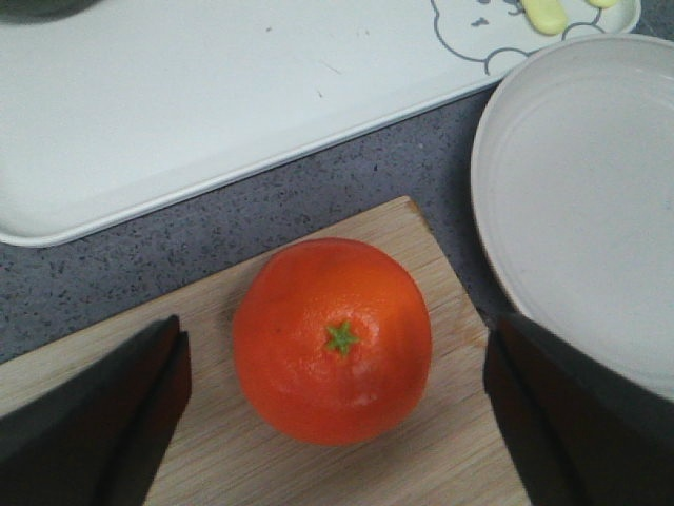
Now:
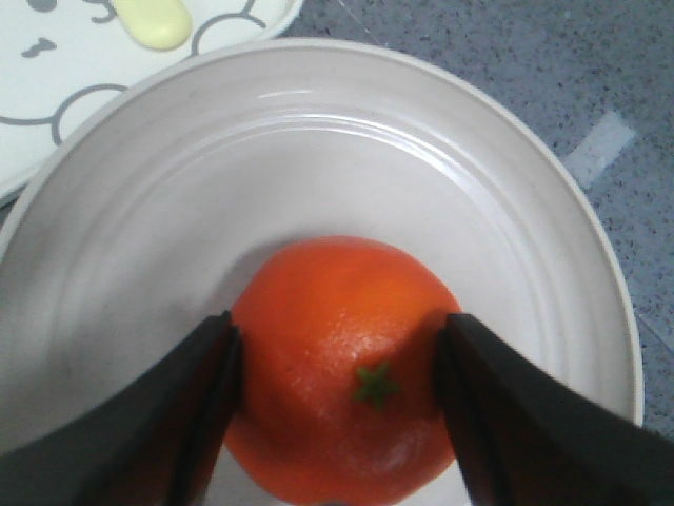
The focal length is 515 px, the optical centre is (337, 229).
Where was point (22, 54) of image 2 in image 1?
[471, 24]
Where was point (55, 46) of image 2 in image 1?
[487, 23]
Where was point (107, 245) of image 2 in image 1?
[509, 132]
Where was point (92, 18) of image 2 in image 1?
[508, 12]
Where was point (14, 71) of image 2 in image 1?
[466, 32]
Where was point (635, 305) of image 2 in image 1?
out of view
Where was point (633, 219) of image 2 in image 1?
out of view
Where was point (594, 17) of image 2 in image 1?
out of view
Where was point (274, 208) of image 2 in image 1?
[602, 137]
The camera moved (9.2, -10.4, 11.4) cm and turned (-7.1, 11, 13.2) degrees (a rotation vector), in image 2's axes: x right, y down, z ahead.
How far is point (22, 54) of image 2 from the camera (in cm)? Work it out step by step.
In image 1: (471, 24)
Lens distortion: small
Corrected for the turn = (471, 24) rotated by (7.1, -11, -13.2) degrees = (316, -63)
Parallax in x = 316 − 22 = 294 px
Pixels from centre = 316 − 337 = -21 px
Depth = (focal length × move right − pixels from centre × move ahead) / parallax = (515 × 9.2 − (-21) × 11.4) / 294 = (4738 − (-239.4)) / 294 = 4977.4 / 294 = 16.9 cm
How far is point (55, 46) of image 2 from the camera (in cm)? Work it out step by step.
In image 1: (487, 23)
Lens distortion: small
Corrected for the turn = (487, 23) rotated by (7.1, -11, -13.2) degrees = (331, -67)
Parallax in x = 331 − 55 = 276 px
Pixels from centre = 331 − 337 = -6 px
Depth = (focal length × move right − pixels from centre × move ahead) / parallax = (515 × 9.2 − (-6) × 11.4) / 276 = (4738 − (-68.4)) / 276 = 4806.4 / 276 = 17.4 cm
